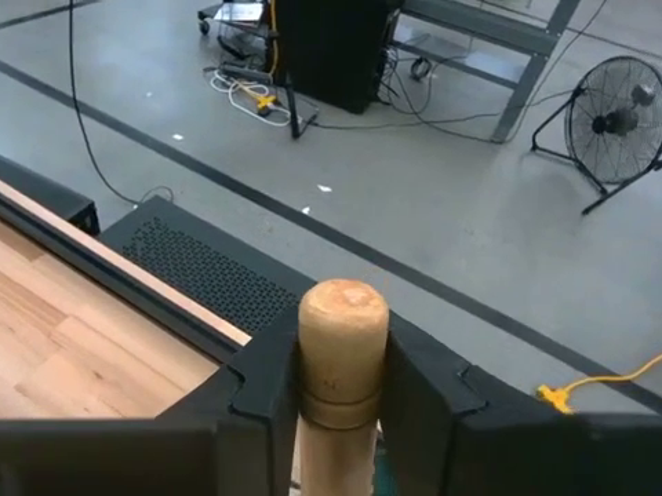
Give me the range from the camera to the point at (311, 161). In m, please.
2.06
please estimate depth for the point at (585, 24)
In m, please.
3.88
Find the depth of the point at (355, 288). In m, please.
0.09
